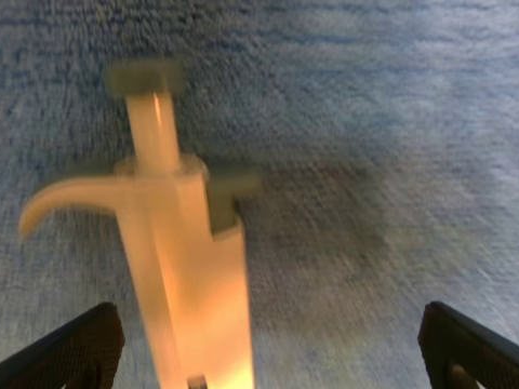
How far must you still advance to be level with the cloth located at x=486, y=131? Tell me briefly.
Still 1.3 inches.
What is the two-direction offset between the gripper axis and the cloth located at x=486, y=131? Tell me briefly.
Approximately 2.4 inches right and 1.8 inches up.
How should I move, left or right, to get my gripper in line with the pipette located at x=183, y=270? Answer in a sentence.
Pretty sure it's left.
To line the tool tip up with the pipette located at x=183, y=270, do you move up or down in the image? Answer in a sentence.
Nudge it up.
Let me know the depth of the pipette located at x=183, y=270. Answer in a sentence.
I'd estimate 3.8 inches.
